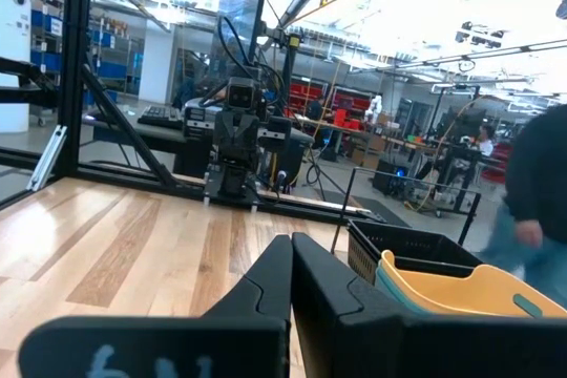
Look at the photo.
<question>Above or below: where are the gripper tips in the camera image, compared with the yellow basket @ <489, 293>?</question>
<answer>Above.</answer>
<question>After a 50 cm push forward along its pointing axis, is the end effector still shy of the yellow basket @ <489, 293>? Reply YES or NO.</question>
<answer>NO.</answer>
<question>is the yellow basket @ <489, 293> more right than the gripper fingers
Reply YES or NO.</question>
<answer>YES.</answer>
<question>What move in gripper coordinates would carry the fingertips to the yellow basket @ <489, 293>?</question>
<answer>Right 24.4 cm / down 18.0 cm / forward 21.2 cm.</answer>
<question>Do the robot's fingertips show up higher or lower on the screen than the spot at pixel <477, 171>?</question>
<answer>Lower.</answer>
